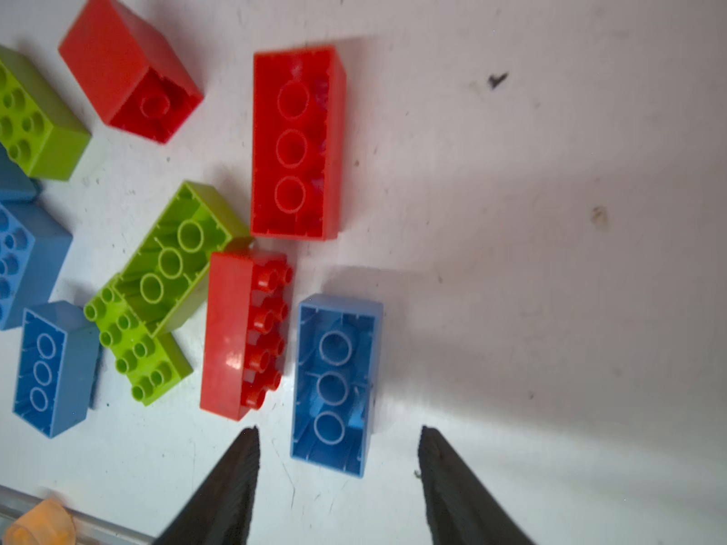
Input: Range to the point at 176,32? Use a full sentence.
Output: The distance between the camera and the point at 176,32 comes out to 13.9 cm.
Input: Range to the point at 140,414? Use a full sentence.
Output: The distance between the camera and the point at 140,414 comes out to 17.0 cm.
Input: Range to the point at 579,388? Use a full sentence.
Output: The distance between the camera and the point at 579,388 comes out to 12.7 cm.
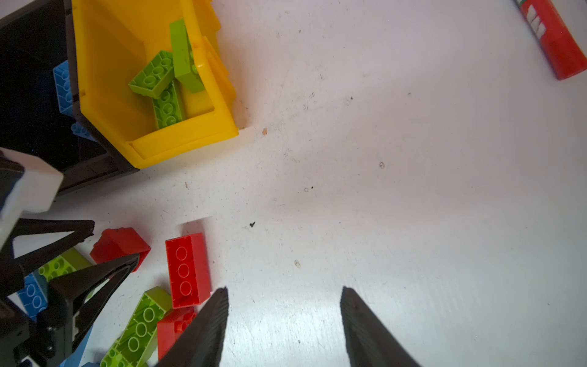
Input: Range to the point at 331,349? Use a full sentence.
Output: The distance between the camera and the point at 331,349 comes out to 19.3 cm.
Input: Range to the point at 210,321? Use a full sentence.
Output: The distance between the camera and the point at 210,321 comes out to 7.3 cm.
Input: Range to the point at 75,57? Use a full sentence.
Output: The distance between the camera and the point at 75,57 comes out to 19.3 cm.
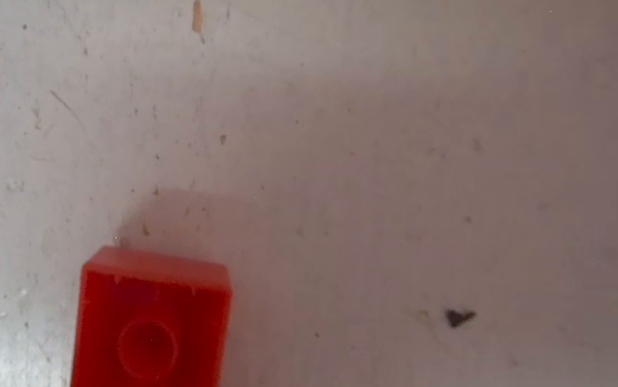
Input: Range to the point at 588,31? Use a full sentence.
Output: The distance between the camera and the point at 588,31 comes out to 13.2 cm.
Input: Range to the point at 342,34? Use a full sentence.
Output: The distance between the camera and the point at 342,34 comes out to 12.0 cm.
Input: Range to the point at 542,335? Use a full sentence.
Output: The distance between the camera and the point at 542,335 comes out to 13.6 cm.
